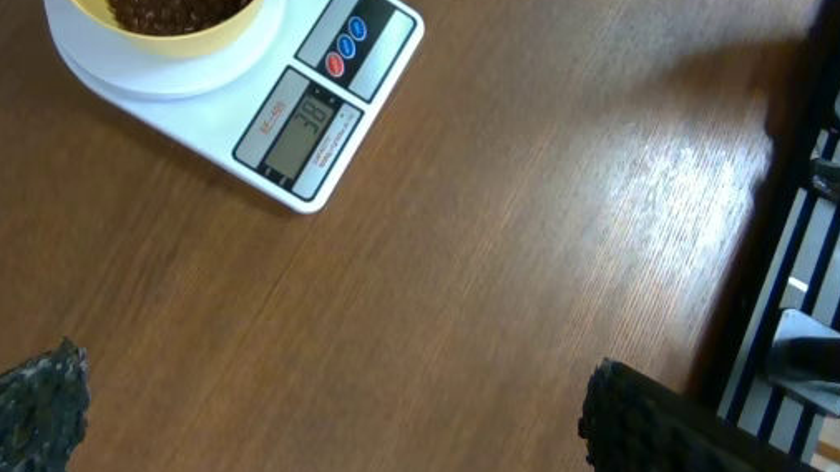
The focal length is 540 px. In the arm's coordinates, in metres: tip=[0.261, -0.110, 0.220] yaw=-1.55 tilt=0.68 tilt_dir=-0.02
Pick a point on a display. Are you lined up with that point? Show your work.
Display: at (307, 122)
Where the gripper would land if it went straight down: (327, 340)
Offset right in the picture ~ -0.014 m
Offset up in the picture ~ 0.129 m
Picture right, in the arm's axes = (cos(yaw), sin(yaw)) = (cos(-1.55), sin(-1.55)) = (0.021, -1.000)
Picture up, in the arm's axes = (-sin(yaw), cos(yaw)) = (1.000, 0.021)
Move = offset right * picture right + offset up * picture up = -0.014 * (0.021, -1.000) + 0.129 * (1.000, 0.021) = (0.129, 0.017) m
Target = tip + move = (0.261, -0.110) + (0.129, 0.017) = (0.390, -0.093) m
Length of the move = sqrt(0.129**2 + 0.017**2) = 0.130 m
Lined up (within 0.02 m)? 0.130 >= 0.02, so no
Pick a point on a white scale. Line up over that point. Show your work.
White scale: at (294, 87)
Where the gripper would land if it went straight down: (327, 340)
Offset right in the picture ~ -0.023 m
Offset up in the picture ~ 0.151 m
Picture right, in the arm's axes = (cos(yaw), sin(yaw)) = (cos(-1.55), sin(-1.55)) = (0.021, -1.000)
Picture up, in the arm's axes = (-sin(yaw), cos(yaw)) = (1.000, 0.021)
Move = offset right * picture right + offset up * picture up = -0.023 * (0.021, -1.000) + 0.151 * (1.000, 0.021) = (0.151, 0.026) m
Target = tip + move = (0.261, -0.110) + (0.151, 0.026) = (0.412, -0.084) m
Length of the move = sqrt(0.151**2 + 0.026**2) = 0.153 m
Lined up already (within 0.02 m)? 0.153 >= 0.02, so no
